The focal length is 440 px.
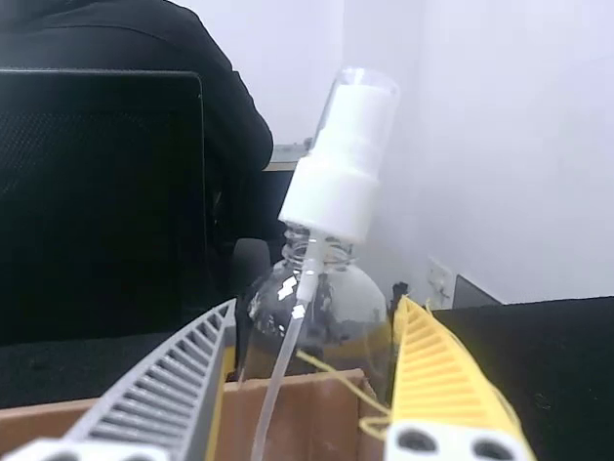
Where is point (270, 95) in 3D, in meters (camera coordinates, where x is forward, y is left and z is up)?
(1.536, 0.126, 0.471)

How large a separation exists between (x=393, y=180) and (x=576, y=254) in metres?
0.72

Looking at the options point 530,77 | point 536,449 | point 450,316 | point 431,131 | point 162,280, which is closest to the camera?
point 536,449

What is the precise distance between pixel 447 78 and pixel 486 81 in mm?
165

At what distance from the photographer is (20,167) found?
39.4 centimetres

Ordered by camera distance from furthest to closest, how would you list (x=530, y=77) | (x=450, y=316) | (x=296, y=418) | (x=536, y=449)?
1. (x=530, y=77)
2. (x=450, y=316)
3. (x=536, y=449)
4. (x=296, y=418)

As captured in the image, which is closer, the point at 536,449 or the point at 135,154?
the point at 536,449

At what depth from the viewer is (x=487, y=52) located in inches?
42.50

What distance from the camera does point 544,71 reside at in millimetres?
914

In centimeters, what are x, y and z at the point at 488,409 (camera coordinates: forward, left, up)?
(8.8, -3.5, -3.5)

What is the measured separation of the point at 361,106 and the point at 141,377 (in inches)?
3.35

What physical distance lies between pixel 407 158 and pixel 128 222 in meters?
1.20

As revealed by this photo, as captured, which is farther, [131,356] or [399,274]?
[399,274]

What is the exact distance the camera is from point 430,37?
4.242 ft

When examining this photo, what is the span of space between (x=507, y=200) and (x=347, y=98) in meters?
1.07

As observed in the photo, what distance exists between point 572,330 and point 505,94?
87.2 cm

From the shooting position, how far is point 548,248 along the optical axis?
3.209 ft

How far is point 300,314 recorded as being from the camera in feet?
0.38

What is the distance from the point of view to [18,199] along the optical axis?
0.41 meters

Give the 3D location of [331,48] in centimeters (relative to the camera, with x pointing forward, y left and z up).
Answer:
(146.1, -8.0, 60.1)

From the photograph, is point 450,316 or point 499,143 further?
point 499,143

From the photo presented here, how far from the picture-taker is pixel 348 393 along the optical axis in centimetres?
11.3

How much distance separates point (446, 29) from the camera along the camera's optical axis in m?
1.22
